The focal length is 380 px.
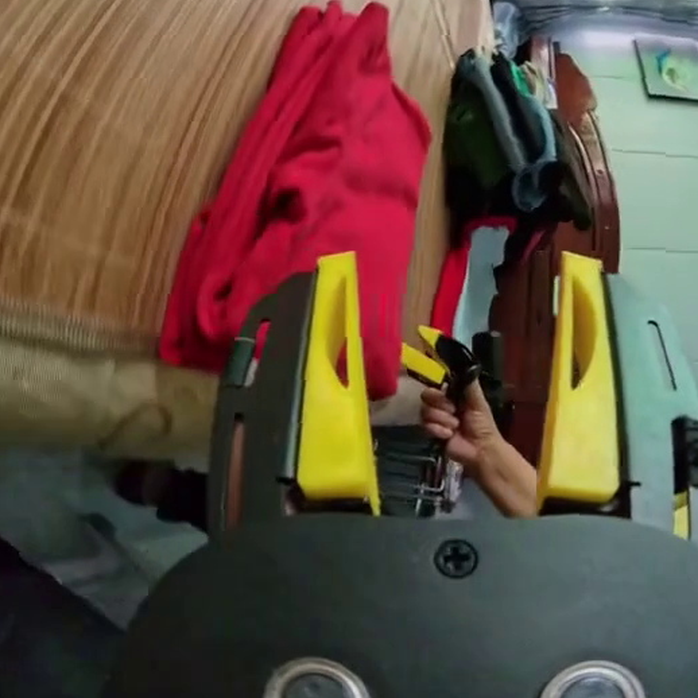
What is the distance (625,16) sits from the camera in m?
1.33

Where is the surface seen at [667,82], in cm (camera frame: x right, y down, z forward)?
(187.1, -156.1, 134.4)

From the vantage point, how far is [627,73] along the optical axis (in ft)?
4.86

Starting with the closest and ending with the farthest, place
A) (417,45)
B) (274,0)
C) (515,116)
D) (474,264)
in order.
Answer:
(274,0) → (417,45) → (515,116) → (474,264)

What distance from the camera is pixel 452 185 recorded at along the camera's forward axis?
101.1cm

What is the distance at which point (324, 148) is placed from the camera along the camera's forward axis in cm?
28.2

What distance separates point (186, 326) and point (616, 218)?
1.96 metres

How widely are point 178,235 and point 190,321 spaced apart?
0.06 m

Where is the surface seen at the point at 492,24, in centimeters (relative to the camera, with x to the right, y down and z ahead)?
(66.7, -168.5, 140.9)

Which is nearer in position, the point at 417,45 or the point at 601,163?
the point at 417,45

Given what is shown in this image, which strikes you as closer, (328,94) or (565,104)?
(328,94)

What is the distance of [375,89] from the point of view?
1.104 ft

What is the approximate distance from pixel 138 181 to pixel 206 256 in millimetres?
66

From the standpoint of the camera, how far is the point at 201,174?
25.4 centimetres

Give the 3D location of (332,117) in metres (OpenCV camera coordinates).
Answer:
(-0.022, -0.185, 0.277)

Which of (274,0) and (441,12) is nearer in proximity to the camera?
(274,0)

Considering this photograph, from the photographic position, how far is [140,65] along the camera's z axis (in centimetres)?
17.9

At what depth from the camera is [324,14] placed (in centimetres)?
29.3

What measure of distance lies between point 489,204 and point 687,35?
2.31m

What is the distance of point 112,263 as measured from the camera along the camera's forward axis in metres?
0.21

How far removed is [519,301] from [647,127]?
4.635 feet

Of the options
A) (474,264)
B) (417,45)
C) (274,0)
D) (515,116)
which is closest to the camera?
(274,0)

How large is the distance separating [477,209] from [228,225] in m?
1.04
